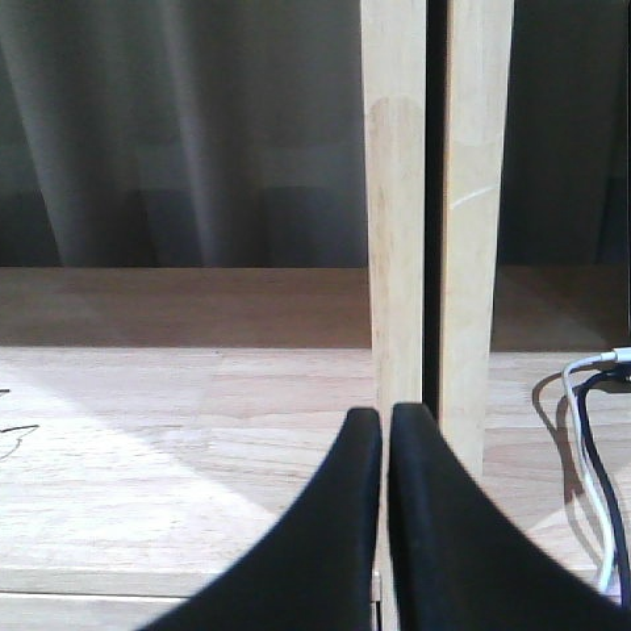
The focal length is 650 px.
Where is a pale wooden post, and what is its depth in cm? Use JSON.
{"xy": [477, 25], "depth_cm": 18.2}
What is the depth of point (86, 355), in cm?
43.4
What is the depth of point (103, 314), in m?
0.482
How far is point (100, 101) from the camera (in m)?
0.579
